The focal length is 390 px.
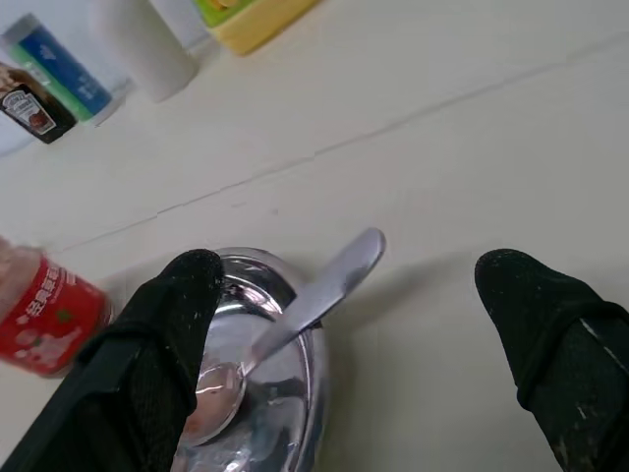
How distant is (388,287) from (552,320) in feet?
0.287

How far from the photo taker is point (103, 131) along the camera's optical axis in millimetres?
534

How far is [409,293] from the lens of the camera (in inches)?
5.87

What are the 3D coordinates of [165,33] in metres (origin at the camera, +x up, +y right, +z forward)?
(0.238, -0.168, 0.449)

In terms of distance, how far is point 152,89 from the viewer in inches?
18.59

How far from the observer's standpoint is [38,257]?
22.1 cm

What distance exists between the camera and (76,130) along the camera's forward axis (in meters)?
0.624

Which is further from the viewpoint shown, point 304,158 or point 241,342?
point 304,158

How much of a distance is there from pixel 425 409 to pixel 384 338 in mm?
29

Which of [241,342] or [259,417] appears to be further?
[241,342]

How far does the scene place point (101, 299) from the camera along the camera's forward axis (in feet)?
0.800

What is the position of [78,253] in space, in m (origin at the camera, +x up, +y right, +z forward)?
(-0.013, -0.201, 0.334)

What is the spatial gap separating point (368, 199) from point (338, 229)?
2.2 cm

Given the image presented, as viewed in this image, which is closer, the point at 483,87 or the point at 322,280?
the point at 322,280

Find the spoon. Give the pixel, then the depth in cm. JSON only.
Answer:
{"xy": [296, 319], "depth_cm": 13.8}

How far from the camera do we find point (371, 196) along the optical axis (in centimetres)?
19.7

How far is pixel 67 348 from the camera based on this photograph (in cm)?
22.0

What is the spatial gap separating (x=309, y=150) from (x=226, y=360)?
0.140 meters
